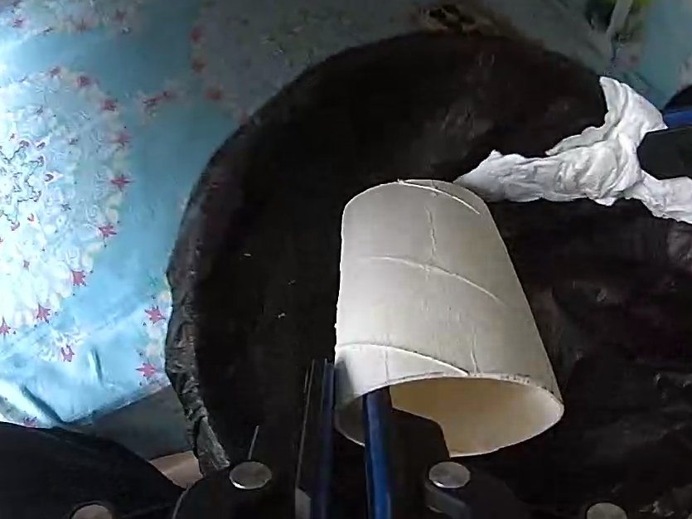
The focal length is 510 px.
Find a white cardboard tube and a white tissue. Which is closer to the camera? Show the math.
White cardboard tube: pixel (435, 321), depth: about 11.8 cm
White tissue: pixel (596, 164), depth: about 16.3 cm
Depths: 11.8 < 16.3
Answer: white cardboard tube
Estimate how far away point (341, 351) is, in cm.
12.2
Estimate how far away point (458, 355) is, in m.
0.108
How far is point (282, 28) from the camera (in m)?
0.405
